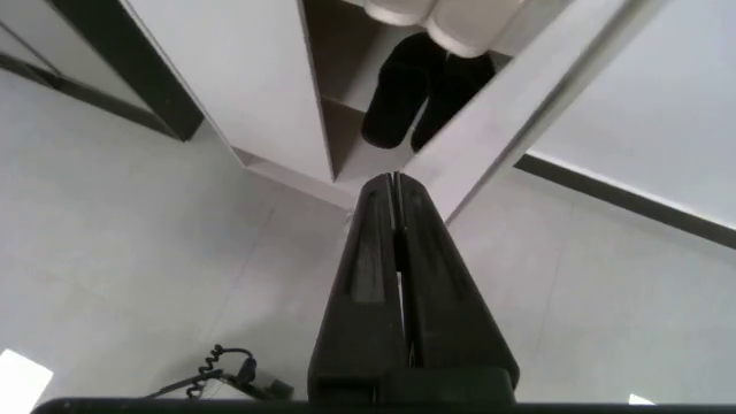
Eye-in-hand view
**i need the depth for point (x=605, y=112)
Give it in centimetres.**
About 69.9 centimetres

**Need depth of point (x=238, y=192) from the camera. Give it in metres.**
About 1.034 metres

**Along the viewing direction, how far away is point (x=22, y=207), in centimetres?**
About 105.9 centimetres

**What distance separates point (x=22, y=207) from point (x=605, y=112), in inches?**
About 57.9 inches

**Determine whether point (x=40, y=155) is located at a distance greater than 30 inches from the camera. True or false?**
True

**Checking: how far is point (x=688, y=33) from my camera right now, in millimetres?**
About 525 millimetres

